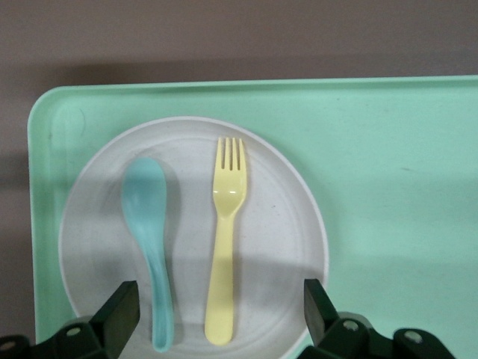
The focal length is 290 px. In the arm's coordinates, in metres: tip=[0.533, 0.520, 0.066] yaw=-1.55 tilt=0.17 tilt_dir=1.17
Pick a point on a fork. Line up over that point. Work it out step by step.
Fork: pixel (225, 239)
Where the gripper would land: (237, 255)
Error right in the picture ≈ -0.009 m
Error up in the picture ≈ 0.013 m
Picture right, in the arm's axes = (cos(yaw), sin(yaw)) = (cos(-1.55), sin(-1.55)) = (0.021, -1.000)
Picture up, in the arm's axes = (-sin(yaw), cos(yaw)) = (1.000, 0.021)
Move = error right × picture right + error up × picture up = -0.009 × (0.021, -1.000) + 0.013 × (1.000, 0.021) = (0.013, 0.009) m
Goal = tip + move = (0.533, 0.520) + (0.013, 0.009) = (0.546, 0.529) m
Length of the move = √(0.013² + 0.009²) = 0.016 m
Lined up before moving (within 0.02 m)? 0.016 < 0.02, so yes
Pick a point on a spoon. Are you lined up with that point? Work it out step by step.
Spoon: pixel (150, 217)
Where the gripper would land: (237, 255)
Error right in the picture ≈ -0.061 m
Error up in the picture ≈ 0.031 m
Picture right, in the arm's axes = (cos(yaw), sin(yaw)) = (cos(-1.55), sin(-1.55)) = (0.021, -1.000)
Picture up, in the arm's axes = (-sin(yaw), cos(yaw)) = (1.000, 0.021)
Move = error right × picture right + error up × picture up = -0.061 × (0.021, -1.000) + 0.031 × (1.000, 0.021) = (0.030, 0.062) m
Goal = tip + move = (0.533, 0.520) + (0.030, 0.062) = (0.563, 0.582) m
Length of the move = √(0.030² + 0.062²) = 0.069 m
Lined up (within 0.02 m)? 0.069 ≥ 0.02, so no
